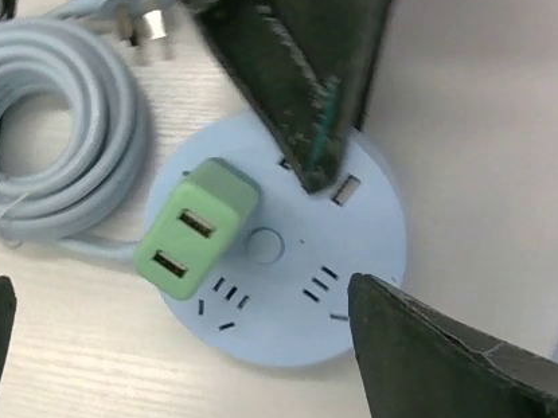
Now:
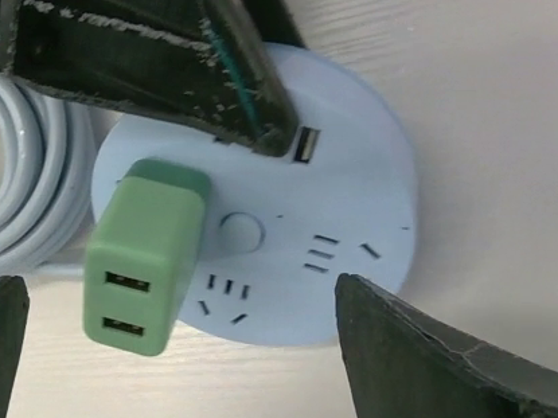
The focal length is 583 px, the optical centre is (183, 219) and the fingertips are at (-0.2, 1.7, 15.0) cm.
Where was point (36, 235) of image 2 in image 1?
[75, 211]
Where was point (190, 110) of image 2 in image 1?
[278, 125]
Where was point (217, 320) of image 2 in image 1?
[207, 323]
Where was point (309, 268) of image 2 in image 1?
[306, 294]
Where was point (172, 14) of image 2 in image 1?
[320, 58]
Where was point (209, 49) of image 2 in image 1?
[323, 95]
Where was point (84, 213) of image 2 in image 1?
[115, 206]
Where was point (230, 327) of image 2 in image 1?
[216, 332]
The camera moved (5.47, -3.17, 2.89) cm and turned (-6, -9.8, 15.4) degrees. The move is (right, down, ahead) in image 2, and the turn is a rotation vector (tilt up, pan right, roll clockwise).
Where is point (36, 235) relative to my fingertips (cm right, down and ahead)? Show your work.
Same point in image 1: (75, 211)
Lens distortion: small
With the camera's turn undone = (75, 211) rotated by (6, 9.8, -15.4) degrees = (168, 166)
Parallax in x = 168 - 36 = 132 px
Pixels from centre = 168 - 183 = -15 px
Depth = (focal length * move right - pixels from centre * move ahead) / parallax = (583 * 5.47 - (-15) * 2.89) / 132 = (3189.01 - (-43.35)) / 132 = 3232.36 / 132 = 24.5 cm
Right of the camera = (x - centre x) * depth / focal length = (36 - 183) * 24.5 / 583 = -6.2 cm
Down from the camera = (y - centre y) * depth / focal length = (235 - 219) * 24.5 / 583 = 0.7 cm
Offset = (right, down, depth) - fingertips = (-6.2, 0.7, 24.5) - (-0.2, 1.7, 15.0) = (-6.0, -1.0, 9.5) cm
Is that point where the fingertips would close? no
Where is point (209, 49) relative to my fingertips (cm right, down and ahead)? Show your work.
Same point in image 1: (323, 95)
Lens distortion: small
With the camera's turn undone = (323, 95) rotated by (6, 9.8, -15.4) degrees = (388, -29)
Parallax in x = 388 - 209 = 179 px
Pixels from centre = 388 - 183 = 205 px
Depth = (focal length * move right - pixels from centre * move ahead) / parallax = (583 * 5.47 - 205 * 2.89) / 179 = (3189.01 - 592.45) / 179 = 2596.56 / 179 = 14.5 cm
Right of the camera = (x - centre x) * depth / focal length = (209 - 183) * 14.5 / 583 = 0.6 cm
Down from the camera = (y - centre y) * depth / focal length = (49 - 219) * 14.5 / 583 = -4.2 cm
Offset = (right, down, depth) - fingertips = (0.6, -4.2, 14.5) - (-0.2, 1.7, 15.0) = (0.8, -5.9, -0.5) cm
Is that point where the fingertips would close? no
